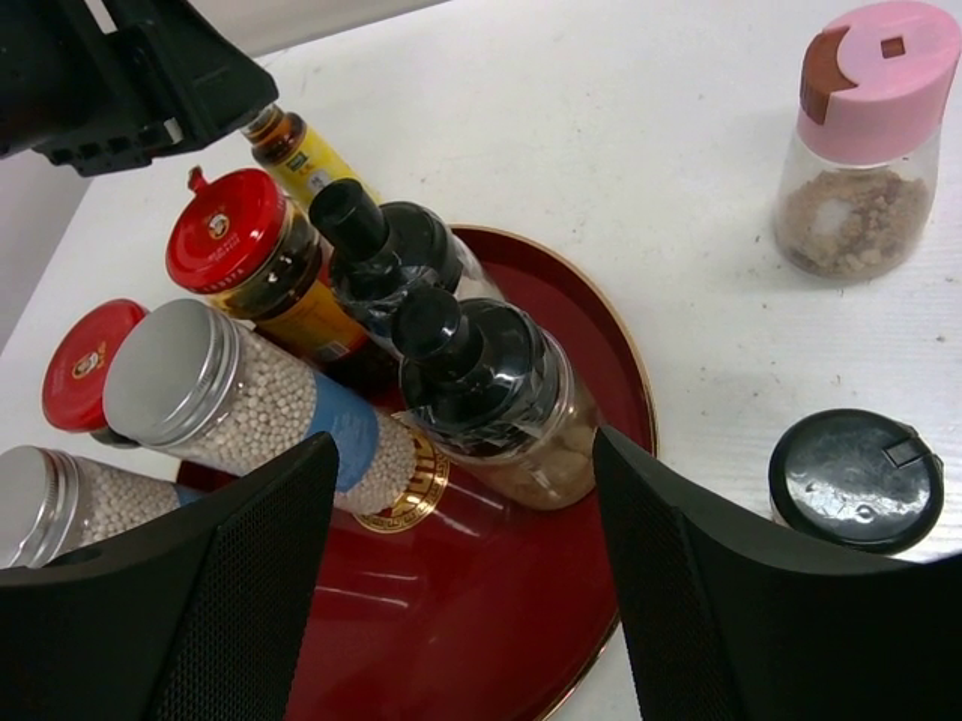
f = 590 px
Are the jaws nearer the pink-capped bottle or the black cap @ (346, 214)?

the black cap

How much approach distance remains between the fingertips and the round tray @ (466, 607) in cm?

1.5 centimeters

